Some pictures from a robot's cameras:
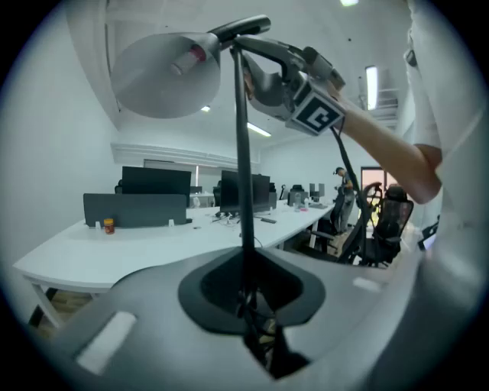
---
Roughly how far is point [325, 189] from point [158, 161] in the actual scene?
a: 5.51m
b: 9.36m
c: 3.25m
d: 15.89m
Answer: a
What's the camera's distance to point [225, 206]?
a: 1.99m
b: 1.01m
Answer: b
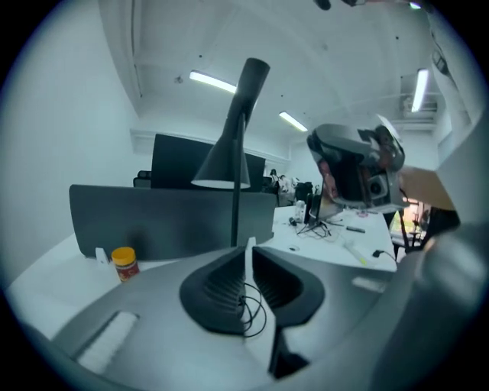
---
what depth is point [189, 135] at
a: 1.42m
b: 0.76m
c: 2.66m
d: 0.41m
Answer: c
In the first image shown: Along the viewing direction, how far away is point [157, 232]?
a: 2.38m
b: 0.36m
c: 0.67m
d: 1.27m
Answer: c
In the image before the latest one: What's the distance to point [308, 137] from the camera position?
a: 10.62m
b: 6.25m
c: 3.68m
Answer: c
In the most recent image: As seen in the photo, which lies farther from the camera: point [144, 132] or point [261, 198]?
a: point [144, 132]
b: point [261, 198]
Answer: a
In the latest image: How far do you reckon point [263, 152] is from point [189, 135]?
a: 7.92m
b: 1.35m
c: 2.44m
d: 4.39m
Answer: c
